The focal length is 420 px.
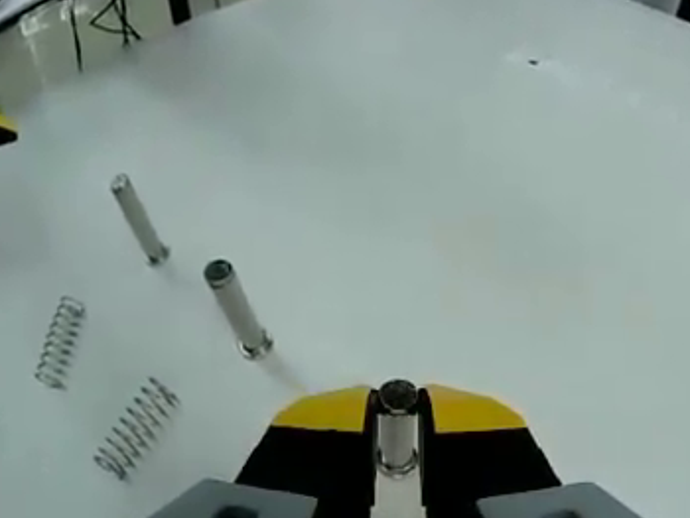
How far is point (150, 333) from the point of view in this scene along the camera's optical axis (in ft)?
0.661

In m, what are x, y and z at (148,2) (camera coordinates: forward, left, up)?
(3.001, 1.880, 2.251)

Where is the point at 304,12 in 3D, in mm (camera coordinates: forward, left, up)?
(528, 66, 352)

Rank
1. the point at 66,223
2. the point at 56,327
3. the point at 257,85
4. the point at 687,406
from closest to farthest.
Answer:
1. the point at 687,406
2. the point at 56,327
3. the point at 66,223
4. the point at 257,85

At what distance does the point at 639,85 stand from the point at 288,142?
392 millimetres

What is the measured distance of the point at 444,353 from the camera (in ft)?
0.609

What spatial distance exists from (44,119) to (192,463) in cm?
44.7

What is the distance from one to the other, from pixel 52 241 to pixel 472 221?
0.950 ft

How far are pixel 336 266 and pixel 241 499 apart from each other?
6.55 inches

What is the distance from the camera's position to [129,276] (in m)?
0.227

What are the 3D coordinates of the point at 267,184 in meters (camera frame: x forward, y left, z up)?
(0.273, 0.052, 0.049)

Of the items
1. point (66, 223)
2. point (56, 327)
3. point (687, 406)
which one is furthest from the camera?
point (66, 223)

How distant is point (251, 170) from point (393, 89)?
155 mm

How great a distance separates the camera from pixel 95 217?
263 mm

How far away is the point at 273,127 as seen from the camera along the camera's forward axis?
319 millimetres

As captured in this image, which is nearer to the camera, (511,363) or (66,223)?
(511,363)

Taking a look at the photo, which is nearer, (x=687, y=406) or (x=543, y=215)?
(x=687, y=406)

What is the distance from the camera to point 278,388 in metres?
0.180

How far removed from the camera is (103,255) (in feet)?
0.786

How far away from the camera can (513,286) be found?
0.206m

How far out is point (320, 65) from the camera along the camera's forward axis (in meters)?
0.394

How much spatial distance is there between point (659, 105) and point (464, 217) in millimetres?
303
